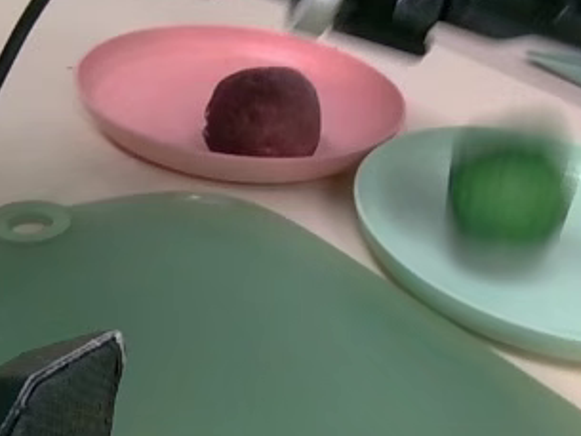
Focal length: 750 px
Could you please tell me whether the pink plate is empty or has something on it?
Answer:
The pink plate has something on it.
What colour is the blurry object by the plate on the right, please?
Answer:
Bright green
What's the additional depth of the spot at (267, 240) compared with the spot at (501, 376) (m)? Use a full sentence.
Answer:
Measured from the camera, the spot at (267, 240) sits behind the spot at (501, 376) by 0.062 metres.
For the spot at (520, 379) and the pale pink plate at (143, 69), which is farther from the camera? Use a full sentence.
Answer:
Of the two, the spot at (520, 379) and the pale pink plate at (143, 69), the farther is the pale pink plate at (143, 69).
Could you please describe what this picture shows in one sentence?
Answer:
A robot's or hand-held gripper's camera looks over a pale surface with a pink plate holding a dark reddish-brown rounded object, a mint green plate with a blurry green object over it, and a large flat green item in the foreground.
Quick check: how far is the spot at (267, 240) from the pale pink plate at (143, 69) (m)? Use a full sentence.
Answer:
The segment joining the spot at (267, 240) and the pale pink plate at (143, 69) has a length of 0.191 metres.
